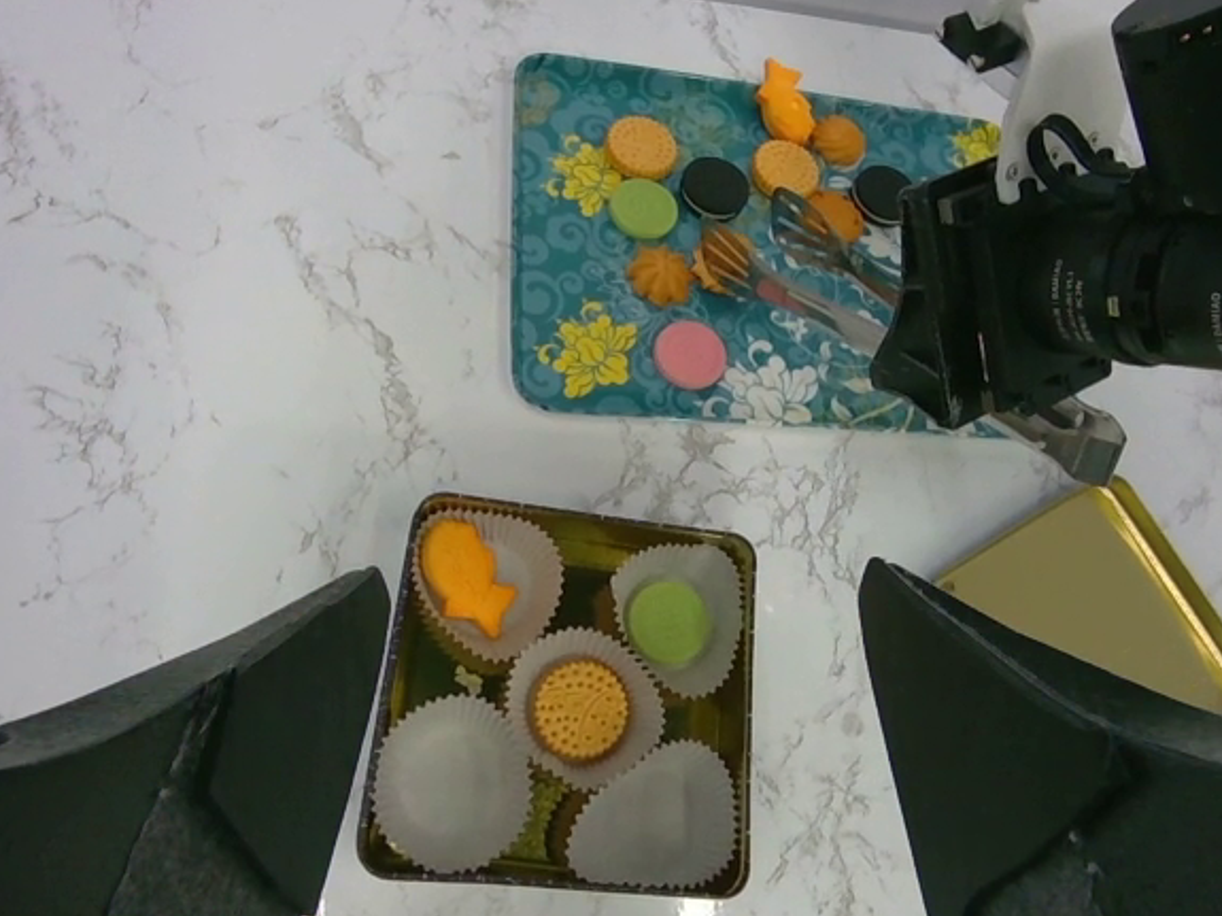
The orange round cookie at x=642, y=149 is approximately 0.047 m in width.
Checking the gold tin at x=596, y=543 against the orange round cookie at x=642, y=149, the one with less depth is the gold tin.
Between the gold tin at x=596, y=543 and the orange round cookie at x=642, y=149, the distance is 0.275 m.
